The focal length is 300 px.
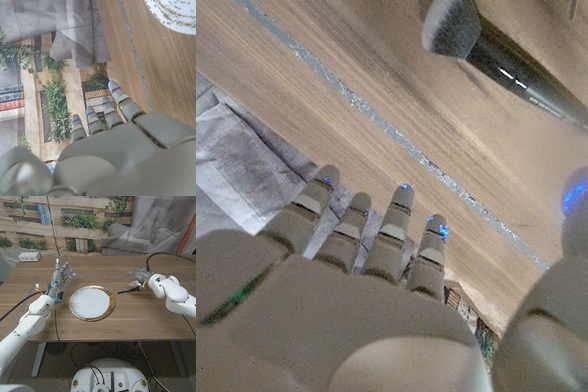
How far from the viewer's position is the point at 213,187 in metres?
0.46

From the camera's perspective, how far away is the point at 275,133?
495mm

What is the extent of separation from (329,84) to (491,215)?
0.21 meters

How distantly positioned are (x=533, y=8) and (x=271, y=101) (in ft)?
1.12

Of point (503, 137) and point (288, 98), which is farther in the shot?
point (288, 98)

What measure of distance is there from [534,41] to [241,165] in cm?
44.5

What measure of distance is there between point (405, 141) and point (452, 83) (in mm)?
100

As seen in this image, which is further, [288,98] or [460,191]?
[288,98]

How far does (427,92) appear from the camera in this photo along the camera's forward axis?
0.749 ft

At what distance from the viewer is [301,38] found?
25.8 cm

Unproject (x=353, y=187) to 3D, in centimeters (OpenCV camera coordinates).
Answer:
(-6.3, -1.2, 50.8)

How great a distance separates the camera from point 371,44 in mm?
219

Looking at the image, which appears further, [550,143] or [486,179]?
[486,179]

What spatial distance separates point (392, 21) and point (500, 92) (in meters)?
0.08

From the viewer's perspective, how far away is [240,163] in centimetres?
47.6

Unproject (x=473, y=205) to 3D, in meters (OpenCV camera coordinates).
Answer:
(0.091, 0.010, 0.332)

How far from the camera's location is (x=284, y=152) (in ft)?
1.66

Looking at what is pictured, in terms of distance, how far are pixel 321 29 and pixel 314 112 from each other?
132 mm

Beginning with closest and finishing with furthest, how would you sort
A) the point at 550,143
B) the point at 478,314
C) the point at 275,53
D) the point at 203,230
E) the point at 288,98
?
the point at 550,143, the point at 275,53, the point at 288,98, the point at 203,230, the point at 478,314

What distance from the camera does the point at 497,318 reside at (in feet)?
2.12

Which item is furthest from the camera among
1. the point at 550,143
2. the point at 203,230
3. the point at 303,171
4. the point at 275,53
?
the point at 303,171

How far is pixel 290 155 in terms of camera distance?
507mm

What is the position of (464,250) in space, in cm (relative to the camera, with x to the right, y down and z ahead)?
(11.5, 7.8, 46.3)
